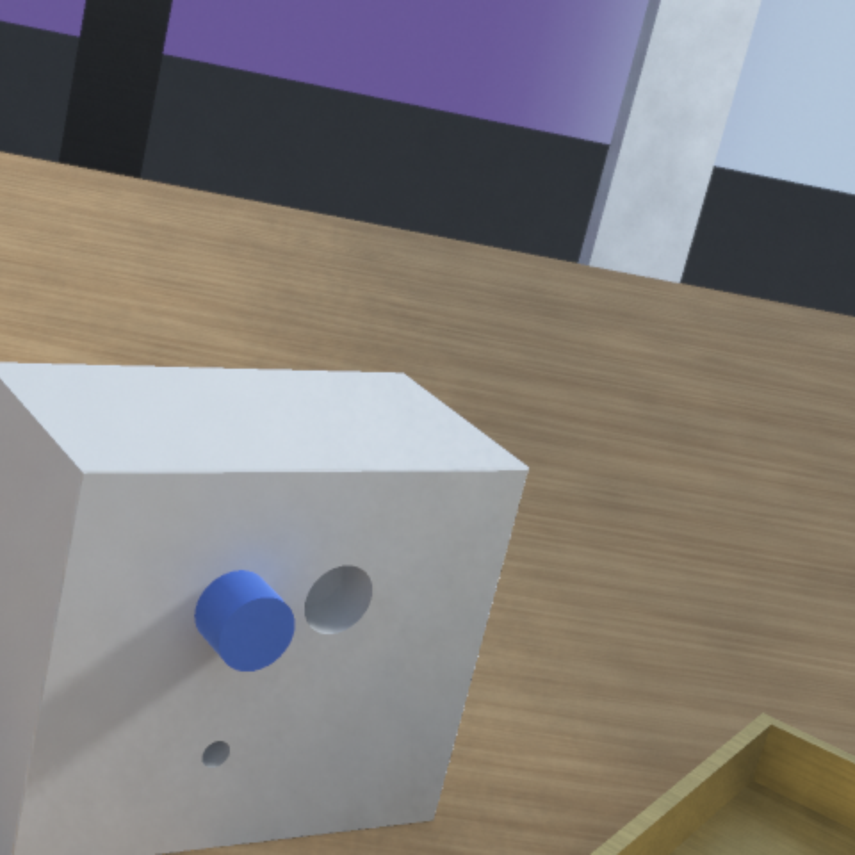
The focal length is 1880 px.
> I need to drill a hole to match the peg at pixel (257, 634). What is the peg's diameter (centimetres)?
1.8cm
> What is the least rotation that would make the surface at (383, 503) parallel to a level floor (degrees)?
90°
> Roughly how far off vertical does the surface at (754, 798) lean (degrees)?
90°
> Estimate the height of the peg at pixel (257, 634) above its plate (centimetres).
1.3cm
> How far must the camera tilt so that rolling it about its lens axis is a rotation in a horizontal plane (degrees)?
71°
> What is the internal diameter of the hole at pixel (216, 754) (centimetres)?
0.7cm
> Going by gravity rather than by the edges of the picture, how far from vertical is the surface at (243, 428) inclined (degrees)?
90°
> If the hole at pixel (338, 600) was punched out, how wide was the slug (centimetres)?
1.8cm
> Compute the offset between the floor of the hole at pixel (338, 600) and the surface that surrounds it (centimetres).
1.3cm
